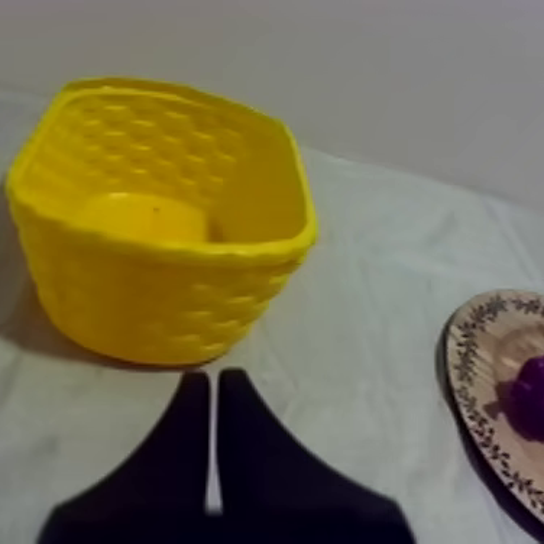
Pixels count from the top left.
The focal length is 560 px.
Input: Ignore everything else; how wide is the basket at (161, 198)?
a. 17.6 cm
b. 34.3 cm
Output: a. 17.6 cm
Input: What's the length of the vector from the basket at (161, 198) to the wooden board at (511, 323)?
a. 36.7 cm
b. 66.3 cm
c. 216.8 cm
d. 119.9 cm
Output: a. 36.7 cm
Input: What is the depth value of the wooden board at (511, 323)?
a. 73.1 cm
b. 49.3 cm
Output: b. 49.3 cm
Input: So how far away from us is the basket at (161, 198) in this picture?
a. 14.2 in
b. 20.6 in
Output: b. 20.6 in
